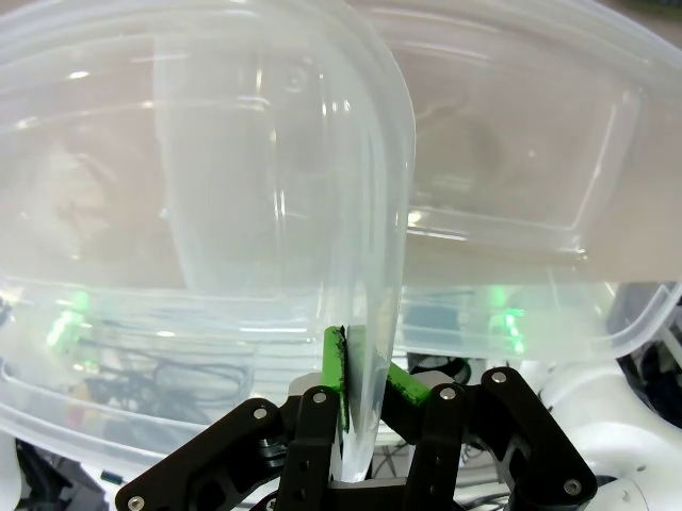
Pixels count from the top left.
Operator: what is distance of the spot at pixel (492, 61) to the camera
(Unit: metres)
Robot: about 0.202m
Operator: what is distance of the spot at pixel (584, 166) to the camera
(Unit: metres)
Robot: about 0.252m
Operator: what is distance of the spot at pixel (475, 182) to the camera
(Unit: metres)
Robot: about 0.274m
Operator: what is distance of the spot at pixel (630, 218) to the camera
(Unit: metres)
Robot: about 0.274m
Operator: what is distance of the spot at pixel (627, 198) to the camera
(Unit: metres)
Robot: about 0.254m
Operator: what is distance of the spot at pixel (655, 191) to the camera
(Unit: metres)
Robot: about 0.246m
